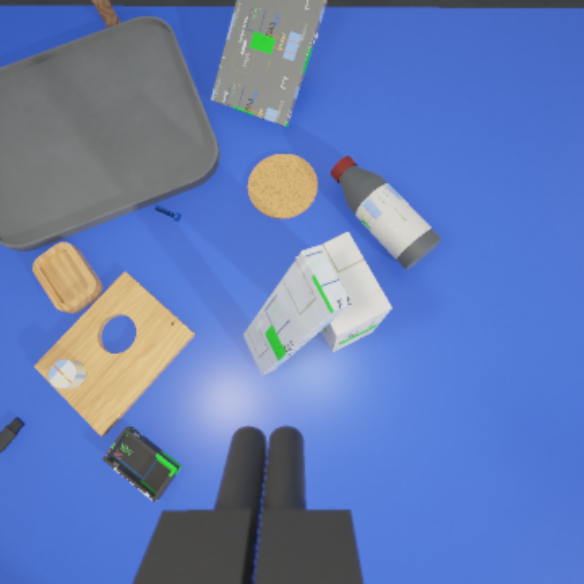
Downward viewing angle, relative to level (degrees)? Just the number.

76

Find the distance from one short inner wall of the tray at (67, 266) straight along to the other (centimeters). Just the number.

6

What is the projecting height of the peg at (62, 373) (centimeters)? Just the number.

2

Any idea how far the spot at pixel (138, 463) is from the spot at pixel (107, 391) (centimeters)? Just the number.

8

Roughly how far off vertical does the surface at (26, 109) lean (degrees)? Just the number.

90

